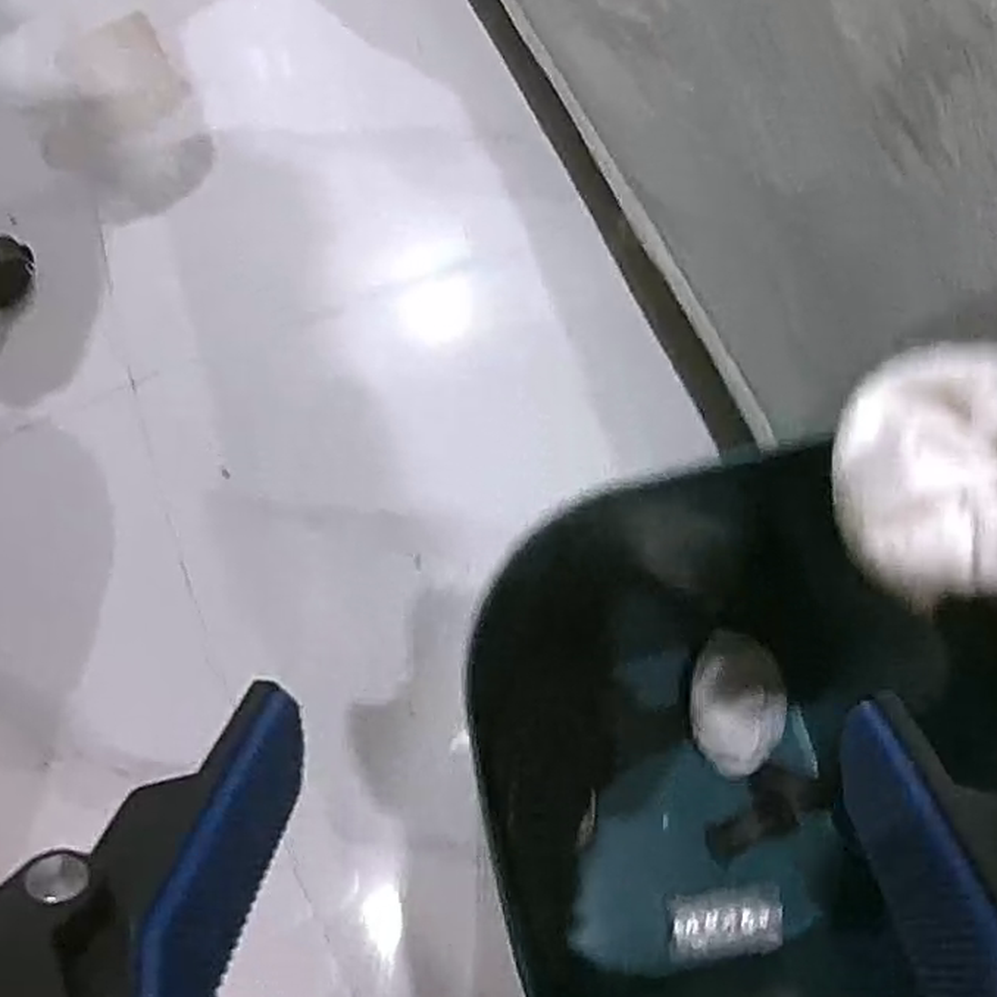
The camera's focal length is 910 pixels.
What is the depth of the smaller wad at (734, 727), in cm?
50.8
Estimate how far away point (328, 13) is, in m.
0.662
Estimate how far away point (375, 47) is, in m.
0.654
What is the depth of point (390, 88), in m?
0.638
